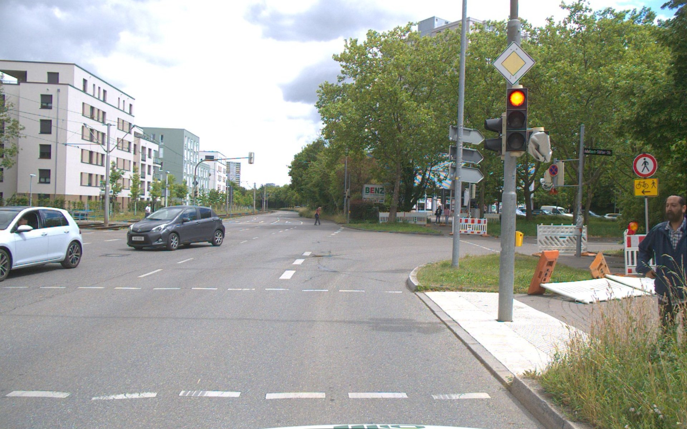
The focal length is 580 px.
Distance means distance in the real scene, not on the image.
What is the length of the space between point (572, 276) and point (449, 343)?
7207 millimetres

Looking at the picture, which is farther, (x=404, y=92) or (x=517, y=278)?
(x=404, y=92)

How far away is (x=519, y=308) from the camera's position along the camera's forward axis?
9.10 metres

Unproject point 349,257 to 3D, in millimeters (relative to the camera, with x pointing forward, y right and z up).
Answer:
(18073, 4, -1383)

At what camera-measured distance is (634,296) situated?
13.2 ft

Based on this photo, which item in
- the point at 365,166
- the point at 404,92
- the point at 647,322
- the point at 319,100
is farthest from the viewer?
the point at 365,166

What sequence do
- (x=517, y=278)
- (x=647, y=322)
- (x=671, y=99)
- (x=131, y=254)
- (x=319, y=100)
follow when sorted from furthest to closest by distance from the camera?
1. (x=319, y=100)
2. (x=131, y=254)
3. (x=671, y=99)
4. (x=517, y=278)
5. (x=647, y=322)

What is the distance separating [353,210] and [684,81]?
126 feet

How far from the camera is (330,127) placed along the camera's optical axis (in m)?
42.2

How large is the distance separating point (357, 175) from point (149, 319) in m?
51.8

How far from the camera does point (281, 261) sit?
641 inches

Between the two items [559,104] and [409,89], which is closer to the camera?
[559,104]

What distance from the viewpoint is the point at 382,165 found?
4943 centimetres

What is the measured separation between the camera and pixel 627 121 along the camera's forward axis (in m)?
16.7

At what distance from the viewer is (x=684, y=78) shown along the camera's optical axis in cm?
1617

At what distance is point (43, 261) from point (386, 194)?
4384 centimetres

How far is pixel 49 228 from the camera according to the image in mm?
13288

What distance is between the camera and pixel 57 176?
70.1 m

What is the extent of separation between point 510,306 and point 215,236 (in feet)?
48.3

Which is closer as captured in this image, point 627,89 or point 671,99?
point 671,99

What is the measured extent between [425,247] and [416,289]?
13018 mm

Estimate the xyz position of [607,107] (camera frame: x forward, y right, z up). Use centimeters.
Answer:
(3066, 1369, 526)

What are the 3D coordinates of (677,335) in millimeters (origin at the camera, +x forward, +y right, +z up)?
(4205, 2393, -862)
